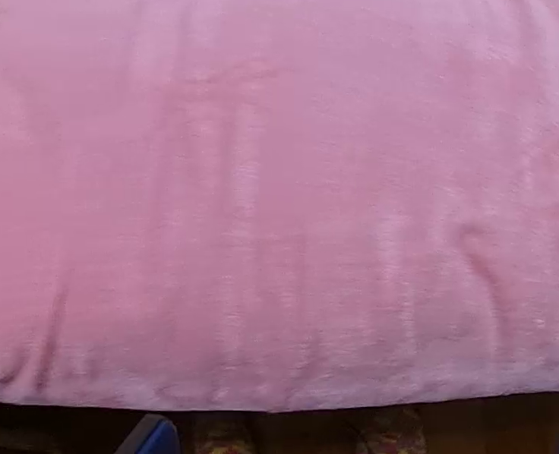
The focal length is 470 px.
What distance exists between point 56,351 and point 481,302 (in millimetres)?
333

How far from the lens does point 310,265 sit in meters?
0.309

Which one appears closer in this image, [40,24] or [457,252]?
[457,252]

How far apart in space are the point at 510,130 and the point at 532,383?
18.0 centimetres

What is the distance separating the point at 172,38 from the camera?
1.209 ft

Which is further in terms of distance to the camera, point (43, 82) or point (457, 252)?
point (43, 82)

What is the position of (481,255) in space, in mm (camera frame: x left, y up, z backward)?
(-130, -17, -283)

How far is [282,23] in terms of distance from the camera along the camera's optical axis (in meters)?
0.344

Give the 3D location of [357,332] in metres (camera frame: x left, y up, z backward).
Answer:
(-0.050, -0.069, -0.295)

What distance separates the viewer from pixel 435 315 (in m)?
0.287

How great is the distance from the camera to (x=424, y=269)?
0.954 ft

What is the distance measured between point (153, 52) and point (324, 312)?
25.7cm

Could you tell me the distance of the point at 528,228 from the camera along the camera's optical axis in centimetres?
27.8

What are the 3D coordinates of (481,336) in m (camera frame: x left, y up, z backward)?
(-0.131, -0.071, -0.279)

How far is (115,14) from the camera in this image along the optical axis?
1.296 ft

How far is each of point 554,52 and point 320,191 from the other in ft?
0.687

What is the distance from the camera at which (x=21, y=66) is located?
0.423 metres

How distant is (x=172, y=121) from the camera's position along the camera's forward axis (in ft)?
1.151

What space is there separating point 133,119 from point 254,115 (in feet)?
0.341

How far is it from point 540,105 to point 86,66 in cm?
38.1
